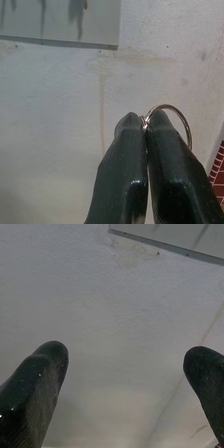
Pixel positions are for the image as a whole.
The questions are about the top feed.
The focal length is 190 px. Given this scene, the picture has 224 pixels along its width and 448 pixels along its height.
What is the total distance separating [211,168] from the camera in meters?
0.515

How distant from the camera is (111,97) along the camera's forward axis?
44.8cm

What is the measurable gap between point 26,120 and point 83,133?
5.74 inches

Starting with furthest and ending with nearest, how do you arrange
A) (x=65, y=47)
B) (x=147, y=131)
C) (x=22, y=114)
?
(x=22, y=114), (x=65, y=47), (x=147, y=131)

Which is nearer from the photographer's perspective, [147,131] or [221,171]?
[147,131]

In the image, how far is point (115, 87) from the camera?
435 mm

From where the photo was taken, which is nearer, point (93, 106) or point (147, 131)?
point (147, 131)

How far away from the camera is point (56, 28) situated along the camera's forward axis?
38.4 cm

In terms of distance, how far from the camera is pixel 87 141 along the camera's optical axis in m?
0.515

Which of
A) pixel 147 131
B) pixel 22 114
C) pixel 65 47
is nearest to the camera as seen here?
pixel 147 131

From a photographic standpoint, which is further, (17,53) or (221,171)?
(221,171)

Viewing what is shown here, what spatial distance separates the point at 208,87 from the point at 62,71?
0.334 m

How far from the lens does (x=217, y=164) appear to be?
0.496 m

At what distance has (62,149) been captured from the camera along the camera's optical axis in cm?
53.3

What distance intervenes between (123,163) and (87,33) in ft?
1.210

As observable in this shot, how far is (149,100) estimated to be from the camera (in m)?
0.443

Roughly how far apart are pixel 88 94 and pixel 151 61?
16.1 centimetres

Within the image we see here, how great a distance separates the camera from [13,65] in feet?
1.424

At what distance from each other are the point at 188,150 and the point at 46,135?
49.6cm

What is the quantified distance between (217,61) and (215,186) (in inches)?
13.93

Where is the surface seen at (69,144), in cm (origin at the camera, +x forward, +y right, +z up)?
(52.5, -11.5, -8.8)

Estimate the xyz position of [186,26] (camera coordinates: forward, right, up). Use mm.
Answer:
(364, 147, 171)

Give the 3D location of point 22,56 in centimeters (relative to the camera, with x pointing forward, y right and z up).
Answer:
(42.2, -19.1, 11.9)
